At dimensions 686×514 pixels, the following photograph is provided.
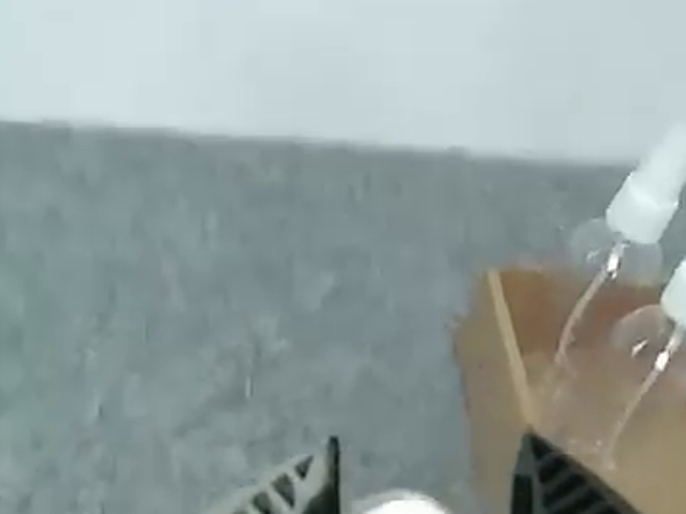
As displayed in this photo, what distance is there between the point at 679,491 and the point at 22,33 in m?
0.411

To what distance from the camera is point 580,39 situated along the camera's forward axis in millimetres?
537

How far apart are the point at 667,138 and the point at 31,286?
11.47 inches

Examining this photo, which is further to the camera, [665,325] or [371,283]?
[371,283]

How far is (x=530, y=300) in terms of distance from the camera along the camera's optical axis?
0.421 meters

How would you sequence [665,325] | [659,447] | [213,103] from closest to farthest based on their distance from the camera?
[665,325] < [659,447] < [213,103]

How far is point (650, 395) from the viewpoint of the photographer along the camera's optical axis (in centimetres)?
33.6

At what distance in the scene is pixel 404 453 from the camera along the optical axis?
1.257 feet

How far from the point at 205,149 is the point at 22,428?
0.213 metres

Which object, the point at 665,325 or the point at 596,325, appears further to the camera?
the point at 596,325

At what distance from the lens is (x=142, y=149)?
51.5 cm

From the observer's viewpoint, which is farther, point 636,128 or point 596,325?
point 636,128

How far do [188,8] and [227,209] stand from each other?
109 mm

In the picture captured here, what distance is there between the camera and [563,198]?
55.4 centimetres

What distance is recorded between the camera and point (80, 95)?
52.2cm

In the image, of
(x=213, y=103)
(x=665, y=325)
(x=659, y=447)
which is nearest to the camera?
(x=665, y=325)

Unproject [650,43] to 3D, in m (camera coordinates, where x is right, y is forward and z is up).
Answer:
(0.192, 0.544, 0.134)

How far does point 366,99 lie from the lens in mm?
547

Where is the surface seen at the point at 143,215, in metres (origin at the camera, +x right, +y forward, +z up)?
(-0.103, 0.474, 0.021)

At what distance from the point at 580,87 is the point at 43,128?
32.2 cm

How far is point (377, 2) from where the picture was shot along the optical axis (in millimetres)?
507

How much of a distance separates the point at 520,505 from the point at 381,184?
0.422 m

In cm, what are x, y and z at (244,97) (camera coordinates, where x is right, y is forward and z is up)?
(-5.7, 53.5, 9.3)
